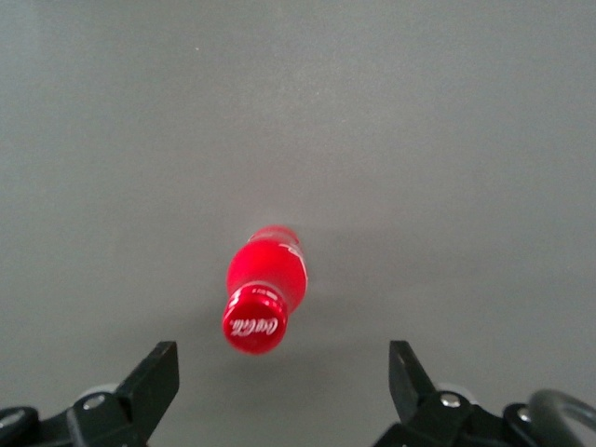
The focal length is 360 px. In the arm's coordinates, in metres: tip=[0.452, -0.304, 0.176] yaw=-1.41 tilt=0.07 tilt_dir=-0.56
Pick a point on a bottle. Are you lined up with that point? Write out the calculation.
Bottle: at (263, 295)
Going straight down, the gripper lands at: (279, 347)
Offset right in the image ≈ -0.007 m
Offset up in the image ≈ 0.023 m
Image right, in the arm's axes = (cos(yaw), sin(yaw)) = (cos(-1.41), sin(-1.41)) = (0.160, -0.987)
Image up, in the arm's axes = (-sin(yaw), cos(yaw)) = (0.987, 0.160)
Move = offset right × image right + offset up × image up = -0.007 × (0.160, -0.987) + 0.023 × (0.987, 0.160) = (0.022, 0.011) m
Goal = tip + move = (0.452, -0.304) + (0.022, 0.011) = (0.474, -0.293) m
Distance to move = √(0.022² + 0.011²) = 0.025 m
Lined up (within 0.02 m)? 0.025 ≥ 0.02, so no
